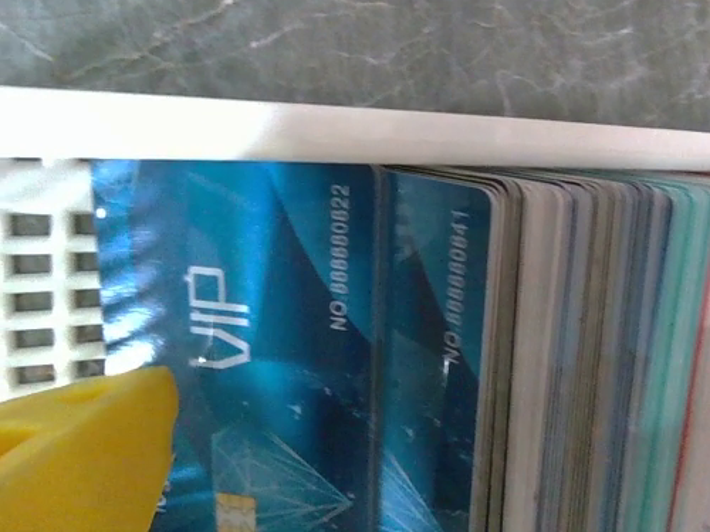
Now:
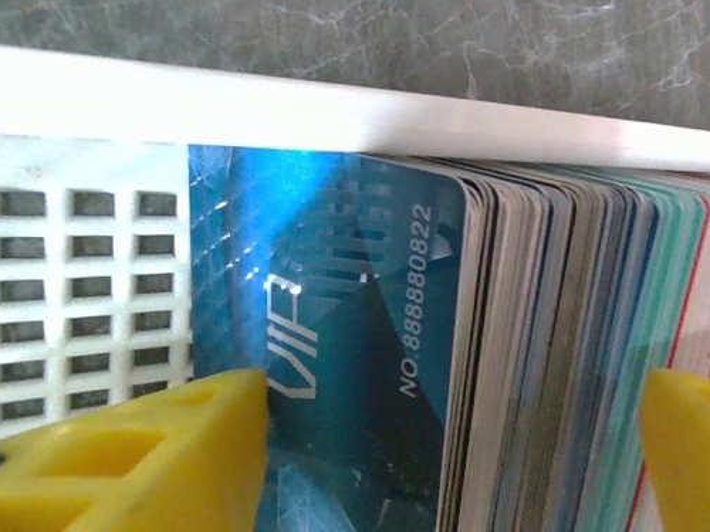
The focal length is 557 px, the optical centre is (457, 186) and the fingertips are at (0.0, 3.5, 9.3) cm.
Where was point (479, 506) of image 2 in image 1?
[527, 462]
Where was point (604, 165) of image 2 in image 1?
[624, 167]
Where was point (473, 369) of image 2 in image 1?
[510, 341]
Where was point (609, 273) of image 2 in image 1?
[633, 258]
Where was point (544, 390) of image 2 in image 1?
[580, 361]
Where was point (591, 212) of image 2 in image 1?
[610, 203]
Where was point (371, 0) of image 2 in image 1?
[416, 41]
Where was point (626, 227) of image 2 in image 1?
[645, 217]
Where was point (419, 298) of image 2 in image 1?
[460, 283]
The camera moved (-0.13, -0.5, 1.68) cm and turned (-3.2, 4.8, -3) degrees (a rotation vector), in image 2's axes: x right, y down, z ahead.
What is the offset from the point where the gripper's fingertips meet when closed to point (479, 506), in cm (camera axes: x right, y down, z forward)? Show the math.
Same point in image 1: (527, 462)
Lens distortion: small
With the camera's turn undone = (527, 462) rotated by (3.2, -4.8, 3) degrees = (466, 425)
Parallax in y = 425 - 506 = -81 px
Pixels from centre = 425 - 186 = 239 px
Depth = (focal length * move down - pixels from centre * move ahead) / parallax = (557 * (-0.5) - 239 * 1.68) / (-81) = (-278.5 - 401.52) / (-81) = -680.02 / (-81) = 8.4 cm
Right of the camera = (x - centre x) * depth / focal length = (479 - 457) * 8.4 / 557 = 0.3 cm
Down from the camera = (y - centre y) * depth / focal length = (506 - 186) * 8.4 / 557 = 4.8 cm
From the fingertips = (right, down, depth) - fingertips = (0.3, 4.8, 8.4) - (0.0, 3.5, 9.3) = (0.3, 1.3, -0.9) cm
Between the fingers? yes
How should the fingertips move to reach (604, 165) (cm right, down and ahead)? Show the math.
Same point in image 1: (624, 167)
Lens distortion: small
With the camera's turn undone = (624, 167) rotated by (3.2, -4.8, 3) degrees = (576, 144)
Parallax in x = 576 - 604 = -28 px
Pixels from centre = 576 - 457 = 119 px
Depth = (focal length * move right - pixels from centre * move ahead) / parallax = (557 * (-0.13) - 119 * 1.68) / (-28) = (-72.41 - 199.92) / (-28) = -272.33 / (-28) = 9.7 cm
Right of the camera = (x - centre x) * depth / focal length = (604 - 457) * 9.7 / 557 = 2.6 cm
Down from the camera = (y - centre y) * depth / focal length = (165 - 186) * 9.7 / 557 = -0.4 cm
From the fingertips = (right, down, depth) - fingertips = (2.6, -0.4, 9.7) - (0.0, 3.5, 9.3) = (2.6, -3.9, 0.4) cm
Between the fingers? no
